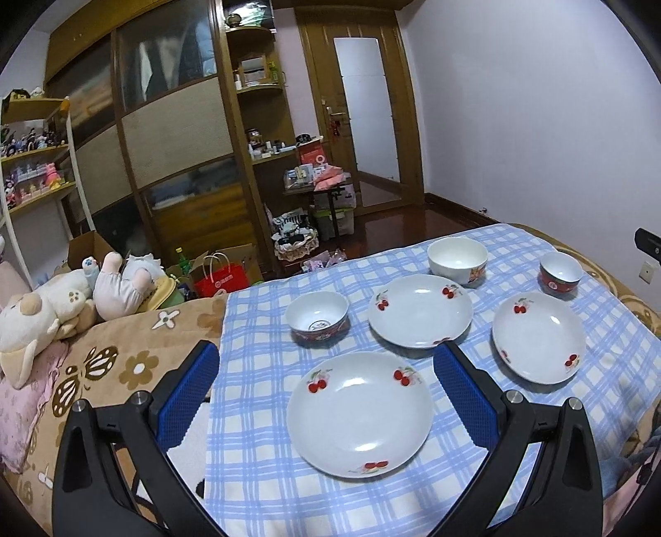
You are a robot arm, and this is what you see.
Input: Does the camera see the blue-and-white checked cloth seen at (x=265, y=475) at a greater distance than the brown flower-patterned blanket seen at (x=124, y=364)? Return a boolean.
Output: False
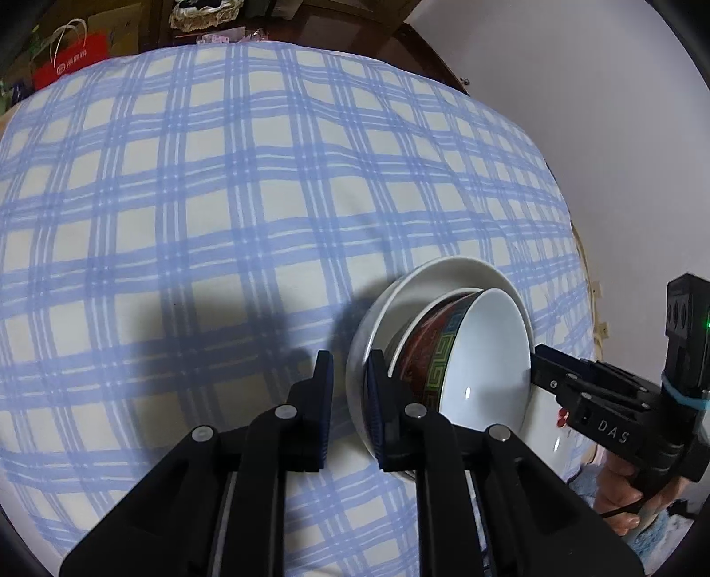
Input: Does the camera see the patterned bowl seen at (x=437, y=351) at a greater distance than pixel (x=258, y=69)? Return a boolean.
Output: False
